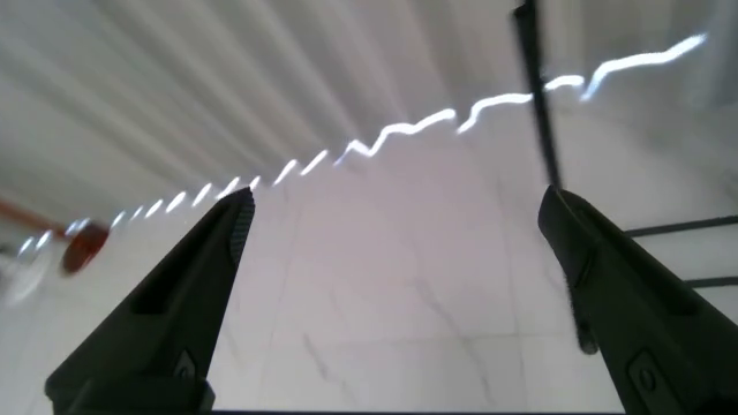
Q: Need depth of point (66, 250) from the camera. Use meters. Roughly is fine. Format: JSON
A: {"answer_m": 2.29}
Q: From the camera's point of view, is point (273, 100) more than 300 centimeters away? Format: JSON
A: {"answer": false}
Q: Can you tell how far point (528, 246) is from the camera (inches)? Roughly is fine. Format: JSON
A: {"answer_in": 42}
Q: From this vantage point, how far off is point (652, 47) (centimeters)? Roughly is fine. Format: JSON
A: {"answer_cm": 116}
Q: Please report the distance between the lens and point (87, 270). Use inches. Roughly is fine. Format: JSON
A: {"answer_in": 81}
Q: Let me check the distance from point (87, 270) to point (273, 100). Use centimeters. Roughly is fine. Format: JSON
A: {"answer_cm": 157}
